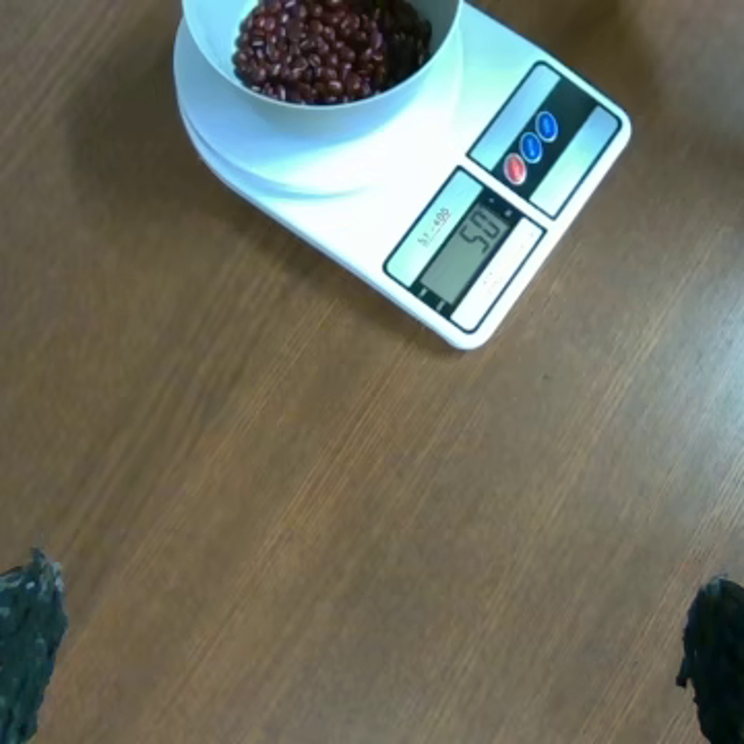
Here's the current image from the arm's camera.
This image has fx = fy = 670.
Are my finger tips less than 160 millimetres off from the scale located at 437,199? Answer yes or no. no
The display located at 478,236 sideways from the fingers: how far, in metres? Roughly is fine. For the display located at 478,236: 0.05 metres to the right.
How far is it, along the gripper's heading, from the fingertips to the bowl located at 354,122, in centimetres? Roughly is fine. About 24 centimetres along the axis.
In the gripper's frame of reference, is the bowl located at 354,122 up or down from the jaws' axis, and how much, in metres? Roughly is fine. The up/down move of the end effector in its own frame that lines it up with the bowl located at 354,122 is 0.04 metres up.
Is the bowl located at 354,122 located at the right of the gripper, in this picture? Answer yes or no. no
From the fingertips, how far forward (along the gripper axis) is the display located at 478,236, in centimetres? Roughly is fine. Roughly 26 centimetres.
